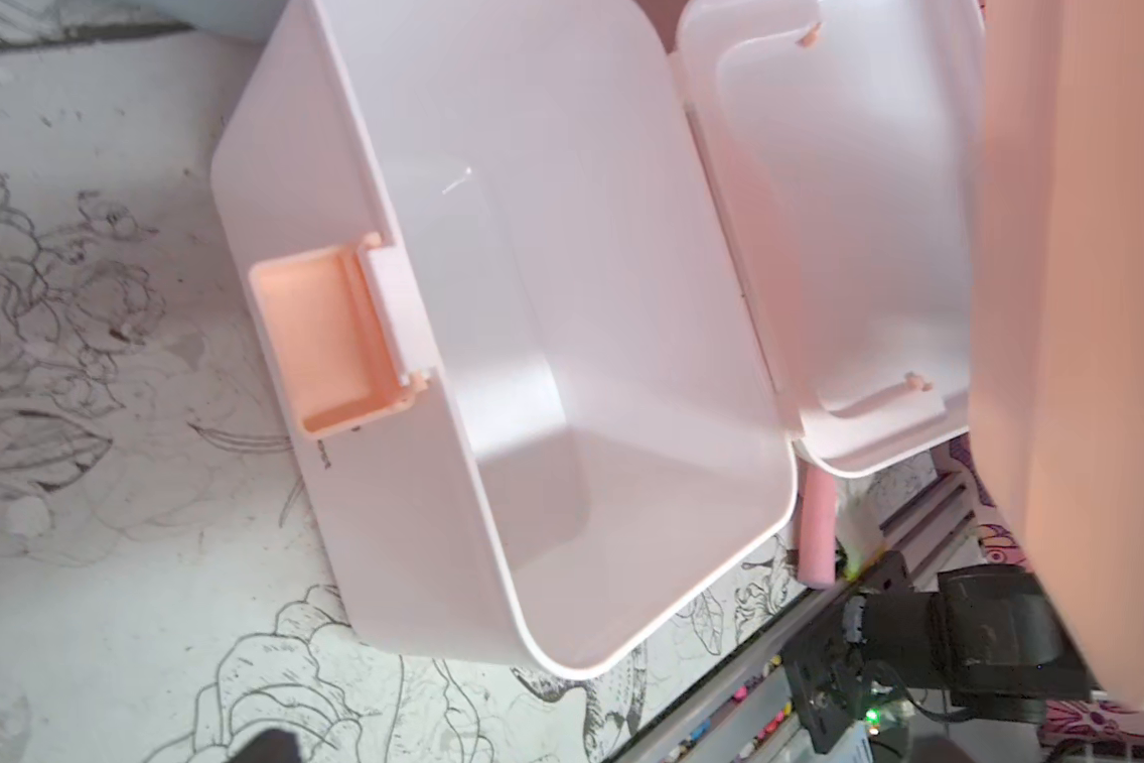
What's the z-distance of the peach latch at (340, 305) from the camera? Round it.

7 inches

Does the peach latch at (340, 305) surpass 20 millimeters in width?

Yes

